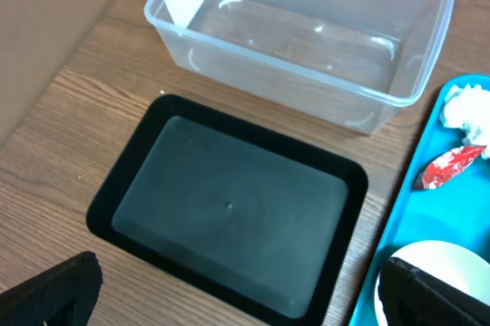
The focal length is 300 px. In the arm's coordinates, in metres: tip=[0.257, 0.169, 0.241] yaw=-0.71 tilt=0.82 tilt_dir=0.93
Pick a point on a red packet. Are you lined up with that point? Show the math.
Red packet: pixel (450, 164)
Where the gripper would land if lowered straight down: (255, 272)
Gap right in the picture: about 0.223 m
Gap up in the picture: about 0.115 m
Picture right, in the arm's axes = (cos(yaw), sin(yaw)) = (cos(-0.71), sin(-0.71)) = (0.758, -0.652)
Picture up, in the arm's axes = (-sin(yaw), cos(yaw)) = (0.652, 0.758)
Move = gap right * picture right + gap up * picture up = 0.223 * (0.758, -0.652) + 0.115 * (0.652, 0.758) = (0.244, -0.058) m
New position = tip + move = (0.257, 0.169) + (0.244, -0.058) = (0.501, 0.111) m
Length of the move = sqrt(0.244^2 + (-0.058)^2) = 0.251 m
Lined up (within 0.02 m)? 0.251 >= 0.02, so no
